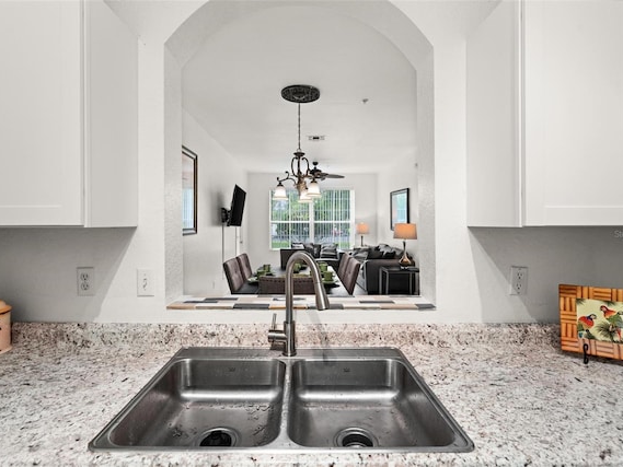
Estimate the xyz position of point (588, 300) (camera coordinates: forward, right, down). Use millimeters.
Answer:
(1286, 968, 233)

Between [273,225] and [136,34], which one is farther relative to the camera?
[273,225]

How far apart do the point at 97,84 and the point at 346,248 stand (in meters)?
8.10

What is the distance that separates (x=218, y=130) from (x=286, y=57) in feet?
7.42

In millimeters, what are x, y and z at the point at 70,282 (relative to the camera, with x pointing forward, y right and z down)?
(1453, -985, 201)

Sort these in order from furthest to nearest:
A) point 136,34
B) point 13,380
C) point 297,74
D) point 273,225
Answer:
1. point 273,225
2. point 297,74
3. point 136,34
4. point 13,380

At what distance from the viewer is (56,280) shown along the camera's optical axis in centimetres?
145

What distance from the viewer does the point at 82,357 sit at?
4.28 feet

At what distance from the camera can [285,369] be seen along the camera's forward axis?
4.18 feet

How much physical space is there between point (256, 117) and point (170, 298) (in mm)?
3093

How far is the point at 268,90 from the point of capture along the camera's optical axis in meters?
3.29

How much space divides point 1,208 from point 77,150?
0.30m

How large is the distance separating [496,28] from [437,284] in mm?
947

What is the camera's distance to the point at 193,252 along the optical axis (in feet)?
12.3

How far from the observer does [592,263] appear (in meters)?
1.50

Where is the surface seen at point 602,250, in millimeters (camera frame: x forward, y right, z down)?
(1501, 1187, 71)

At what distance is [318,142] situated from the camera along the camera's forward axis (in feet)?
18.1

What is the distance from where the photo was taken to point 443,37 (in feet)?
4.80

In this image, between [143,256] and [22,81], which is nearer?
[22,81]

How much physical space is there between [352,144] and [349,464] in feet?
17.5

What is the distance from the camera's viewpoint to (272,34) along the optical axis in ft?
7.49

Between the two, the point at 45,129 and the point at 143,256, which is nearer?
the point at 45,129

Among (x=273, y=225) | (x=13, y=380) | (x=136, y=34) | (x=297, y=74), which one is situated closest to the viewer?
(x=13, y=380)
